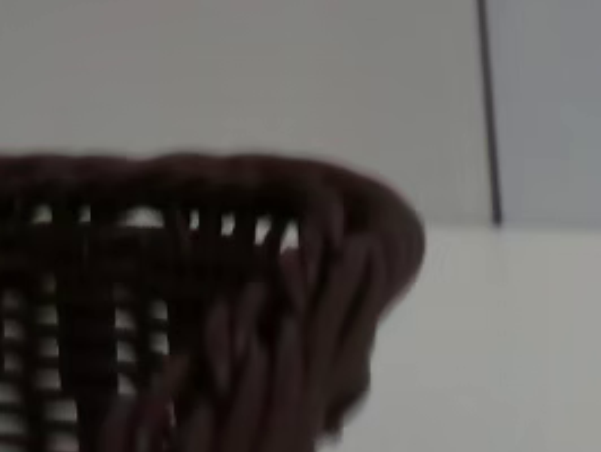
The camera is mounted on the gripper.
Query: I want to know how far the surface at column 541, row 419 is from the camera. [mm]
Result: roughly 485 mm
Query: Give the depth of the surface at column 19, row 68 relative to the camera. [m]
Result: roughly 0.642 m
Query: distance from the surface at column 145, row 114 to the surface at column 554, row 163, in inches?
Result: roughly 7.3 in
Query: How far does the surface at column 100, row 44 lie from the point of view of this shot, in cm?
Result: roughly 62.5 cm
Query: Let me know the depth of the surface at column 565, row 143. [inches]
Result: roughly 23.0 in
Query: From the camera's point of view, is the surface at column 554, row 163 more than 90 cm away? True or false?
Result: false
